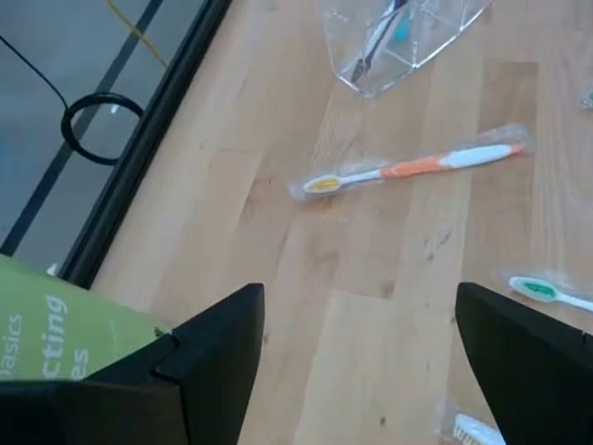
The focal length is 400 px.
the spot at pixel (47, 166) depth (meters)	1.65
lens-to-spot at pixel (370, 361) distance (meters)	0.27
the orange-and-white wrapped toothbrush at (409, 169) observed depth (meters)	0.33
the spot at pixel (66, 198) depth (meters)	1.55
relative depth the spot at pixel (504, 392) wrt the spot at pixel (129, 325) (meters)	-0.17
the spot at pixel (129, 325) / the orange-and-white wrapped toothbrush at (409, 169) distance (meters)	0.24
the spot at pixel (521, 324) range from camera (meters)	0.07
